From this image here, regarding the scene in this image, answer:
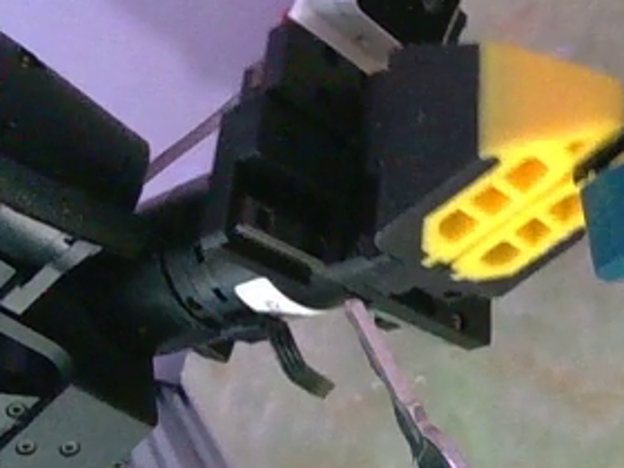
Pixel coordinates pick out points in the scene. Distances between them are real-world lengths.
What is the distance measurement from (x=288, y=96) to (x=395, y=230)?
49 millimetres

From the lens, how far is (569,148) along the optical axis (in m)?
0.20

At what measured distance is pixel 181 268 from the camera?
284mm

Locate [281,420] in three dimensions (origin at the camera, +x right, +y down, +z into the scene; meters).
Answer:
(-0.015, 0.102, 0.490)

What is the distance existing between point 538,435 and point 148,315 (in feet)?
0.46

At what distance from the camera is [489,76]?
0.21 meters

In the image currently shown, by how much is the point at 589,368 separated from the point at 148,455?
0.45 metres

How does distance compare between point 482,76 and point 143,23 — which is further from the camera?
point 143,23

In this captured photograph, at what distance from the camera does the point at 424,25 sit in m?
0.28

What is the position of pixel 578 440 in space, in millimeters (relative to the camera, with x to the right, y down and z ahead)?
(90, 70, 284)

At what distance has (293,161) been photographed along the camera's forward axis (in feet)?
0.78

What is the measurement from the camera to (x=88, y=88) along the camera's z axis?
0.69 metres

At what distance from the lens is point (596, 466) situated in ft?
0.90

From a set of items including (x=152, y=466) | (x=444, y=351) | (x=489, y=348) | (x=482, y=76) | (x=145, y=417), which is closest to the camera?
(x=482, y=76)

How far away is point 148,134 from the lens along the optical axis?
2.324 feet

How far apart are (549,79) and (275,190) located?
3.10 inches

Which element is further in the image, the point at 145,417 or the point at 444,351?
the point at 444,351

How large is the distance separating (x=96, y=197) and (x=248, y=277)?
0.178ft

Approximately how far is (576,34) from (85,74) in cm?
43.0

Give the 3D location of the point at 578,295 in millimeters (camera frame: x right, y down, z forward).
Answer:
(97, 22, 306)

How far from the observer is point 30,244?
28.2cm

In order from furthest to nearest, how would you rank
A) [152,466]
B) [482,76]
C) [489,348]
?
[152,466] → [489,348] → [482,76]

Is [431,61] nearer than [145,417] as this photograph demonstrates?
Yes
